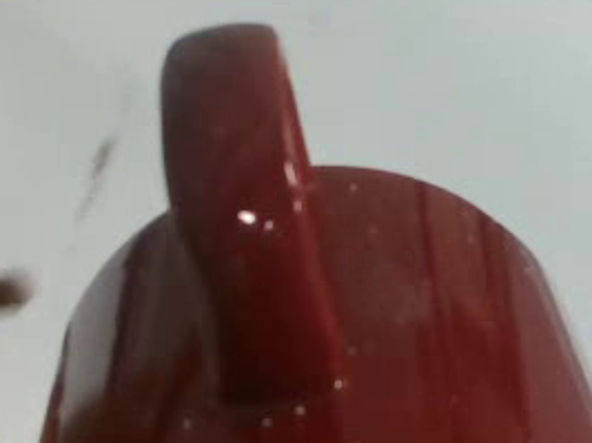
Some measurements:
<question>hey which is further back, pixel (x=41, y=14) or pixel (x=537, y=25)</question>
<answer>Pixel (x=537, y=25) sits farther back.</answer>
